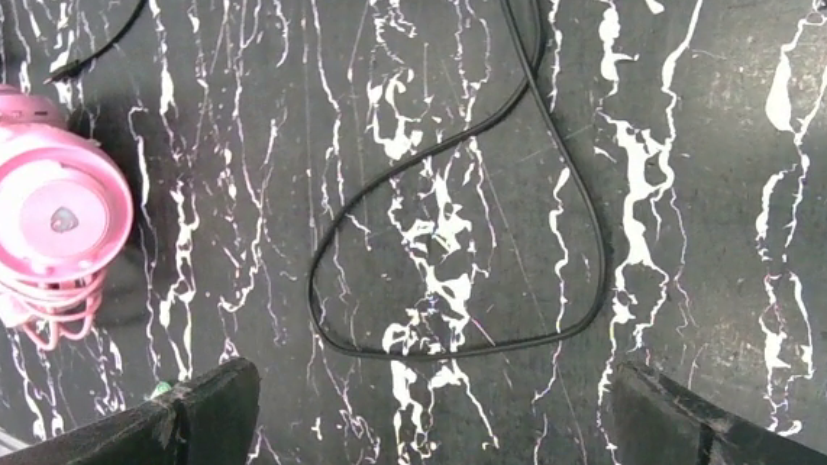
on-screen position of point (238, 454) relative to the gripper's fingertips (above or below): below
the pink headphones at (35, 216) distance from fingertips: 0.37 m
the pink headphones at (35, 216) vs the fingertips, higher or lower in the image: higher
